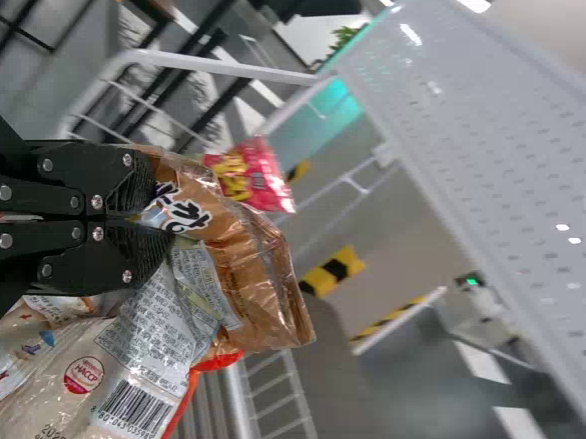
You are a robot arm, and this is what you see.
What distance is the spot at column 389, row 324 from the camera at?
2.37m
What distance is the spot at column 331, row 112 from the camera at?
2.11m
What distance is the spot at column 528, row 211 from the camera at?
0.38m
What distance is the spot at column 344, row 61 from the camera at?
0.63m
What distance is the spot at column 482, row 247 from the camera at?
0.39m
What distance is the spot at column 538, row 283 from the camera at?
0.35m
